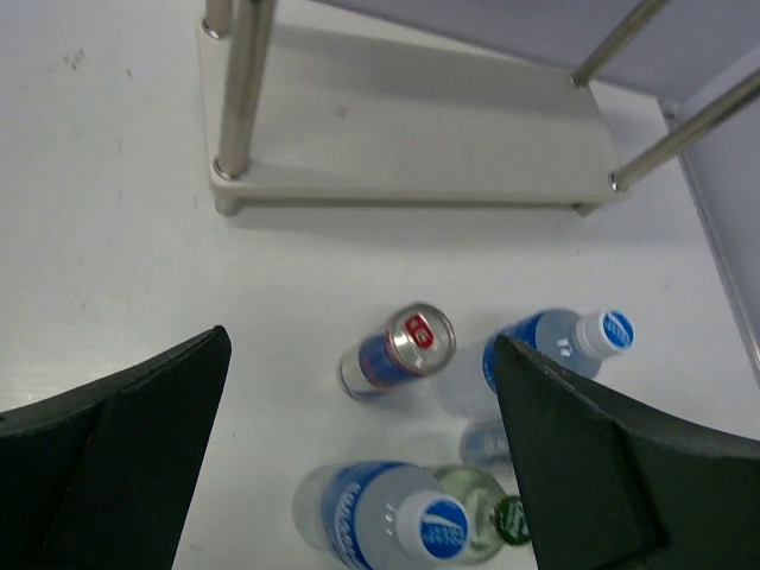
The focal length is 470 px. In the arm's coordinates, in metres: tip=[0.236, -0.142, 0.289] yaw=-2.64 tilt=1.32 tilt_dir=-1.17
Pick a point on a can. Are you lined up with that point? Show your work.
Can: pixel (416, 343)
Going straight down, the gripper lands at: (247, 433)
Error right in the picture ≈ 0.091 m
Error up in the picture ≈ 0.051 m
Picture right, in the arm's axes = (cos(yaw), sin(yaw)) = (cos(-2.64), sin(-2.64)) = (-0.877, -0.481)
Picture up, in the arm's axes = (-sin(yaw), cos(yaw)) = (0.481, -0.877)
Move = error right · picture right + error up · picture up = 0.091 · (-0.877, -0.481) + 0.051 · (0.481, -0.877) = (-0.055, -0.088) m
New position = tip + move = (0.236, -0.142) + (-0.055, -0.088) = (0.181, -0.230) m
Distance to move = √((-0.055)² + (-0.088)²) = 0.104 m
Lined up (within 0.02 m)? 0.104 ≥ 0.02, so no
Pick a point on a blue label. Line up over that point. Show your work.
Blue label: pixel (444, 525)
Going straight down, the gripper lands at: (247, 433)
Error right in the picture ≈ 0.069 m
Error up in the picture ≈ -0.058 m
Picture right, in the arm's axes = (cos(yaw), sin(yaw)) = (cos(-2.64), sin(-2.64)) = (-0.877, -0.481)
Picture up, in the arm's axes = (-sin(yaw), cos(yaw)) = (0.481, -0.877)
Move = error right · picture right + error up · picture up = 0.069 · (-0.877, -0.481) + (-0.058) · (0.481, -0.877) = (-0.088, 0.018) m
New position = tip + move = (0.236, -0.142) + (-0.088, 0.018) = (0.148, -0.124) m
Distance to move = √((-0.088)² + 0.018²) = 0.090 m
Lined up to begin with (within 0.02 m)? 0.090 ≥ 0.02, so no
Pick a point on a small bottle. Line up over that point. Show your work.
Small bottle: pixel (576, 341)
Going straight down, the gripper lands at: (247, 433)
Error right in the picture ≈ 0.180 m
Error up in the picture ≈ 0.048 m
Picture right, in the arm's axes = (cos(yaw), sin(yaw)) = (cos(-2.64), sin(-2.64)) = (-0.877, -0.481)
Picture up, in the arm's axes = (-sin(yaw), cos(yaw)) = (0.481, -0.877)
Move = error right · picture right + error up · picture up = 0.180 · (-0.877, -0.481) + 0.048 · (0.481, -0.877) = (-0.135, -0.129) m
New position = tip + move = (0.236, -0.142) + (-0.135, -0.129) = (0.101, -0.271) m
Distance to move = √((-0.135)² + (-0.129)²) = 0.187 m
Lined up to begin with (within 0.02 m)? 0.187 ≥ 0.02, so no
